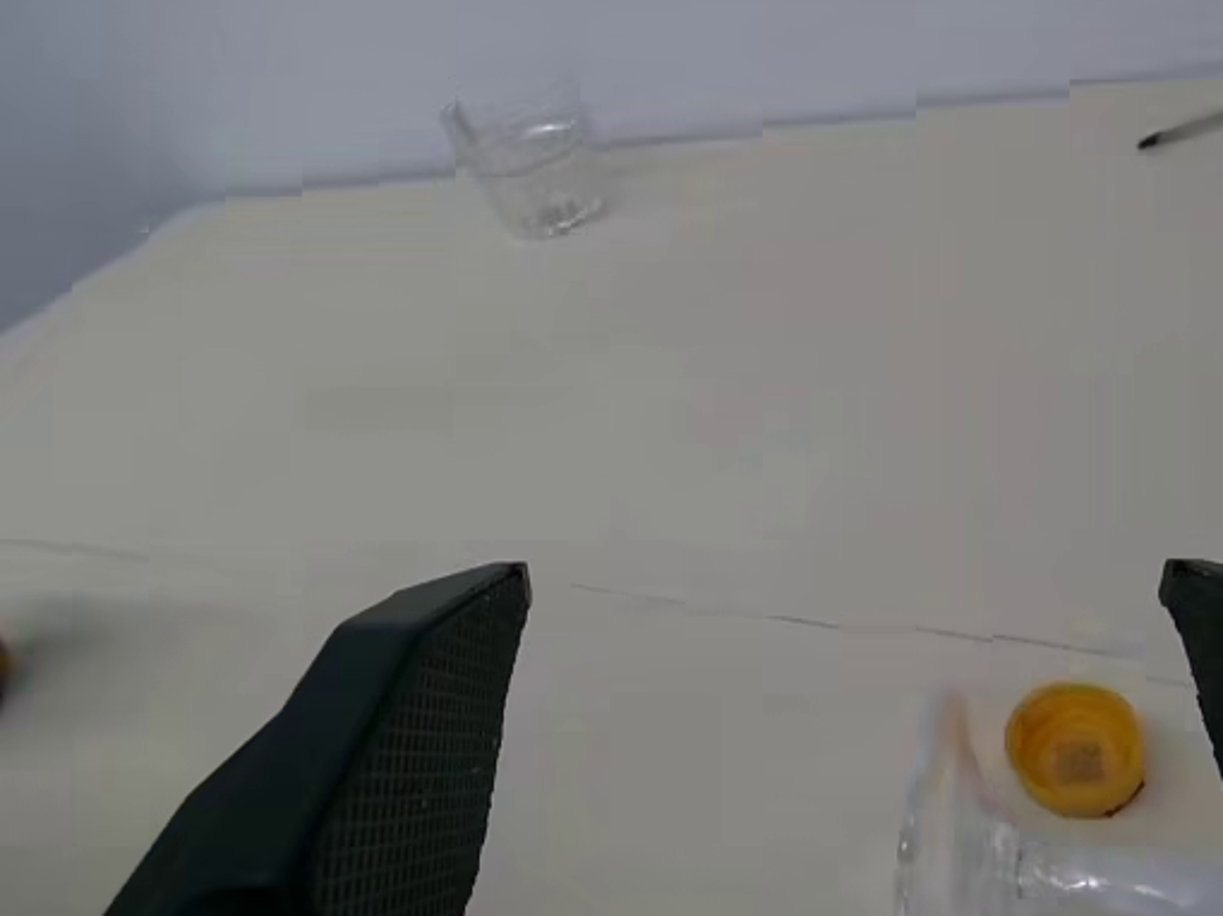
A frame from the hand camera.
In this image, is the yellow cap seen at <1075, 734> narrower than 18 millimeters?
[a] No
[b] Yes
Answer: [a]
